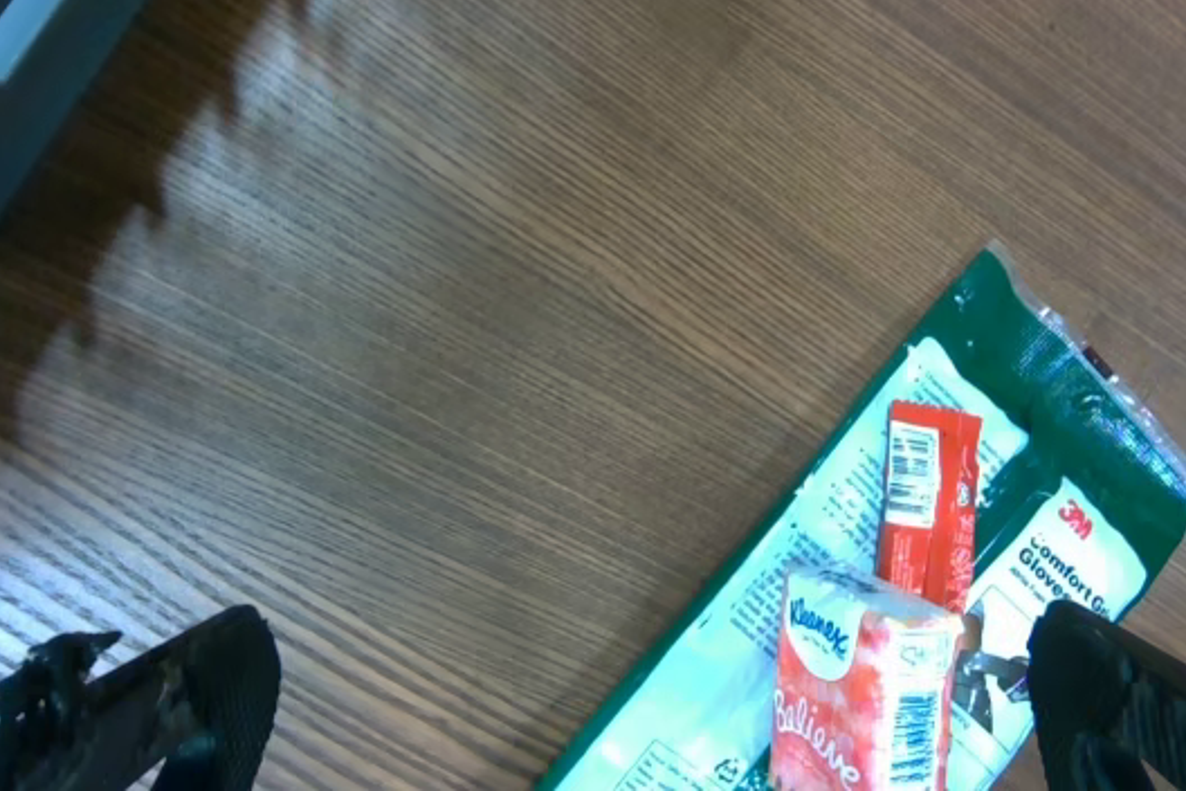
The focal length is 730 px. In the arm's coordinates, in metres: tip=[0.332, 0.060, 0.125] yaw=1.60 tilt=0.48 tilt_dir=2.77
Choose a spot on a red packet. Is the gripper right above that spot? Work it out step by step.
Red packet: pixel (933, 473)
Spot straight below the gripper: (568, 489)
Error right in the picture ≈ 0.113 m
Error up in the picture ≈ 0.006 m
Picture right, in the arm's axes = (cos(yaw), sin(yaw)) = (cos(1.60), sin(1.60)) = (-0.029, 1.000)
Picture up, in the arm's axes = (-sin(yaw), cos(yaw)) = (-1.000, -0.029)
Move = error right * picture right + error up * picture up = 0.113 * (-0.029, 1.000) + 0.006 * (-1.000, -0.029) = (-0.009, 0.113) m
New position = tip + move = (0.332, 0.060) + (-0.009, 0.113) = (0.323, 0.173) m
Length of the move = sqrt((-0.009)^2 + 0.113^2) = 0.113 m
Lined up (within 0.02 m)? 0.113 >= 0.02, so no
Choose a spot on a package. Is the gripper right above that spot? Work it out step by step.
Package: pixel (868, 637)
Spot straight below the gripper: (568, 489)
Error right in the picture ≈ 0.073 m
Error up in the picture ≈ -0.032 m
Picture right, in the arm's axes = (cos(yaw), sin(yaw)) = (cos(1.60), sin(1.60)) = (-0.029, 1.000)
Picture up, in the arm's axes = (-sin(yaw), cos(yaw)) = (-1.000, -0.029)
Move = error right * picture right + error up * picture up = 0.073 * (-0.029, 1.000) + (-0.032) * (-1.000, -0.029) = (0.030, 0.074) m
New position = tip + move = (0.332, 0.060) + (0.030, 0.074) = (0.362, 0.134) m
Length of the move = sqrt(0.030^2 + 0.074^2) = 0.080 m
Lined up (within 0.02 m)? 0.080 >= 0.02, so no
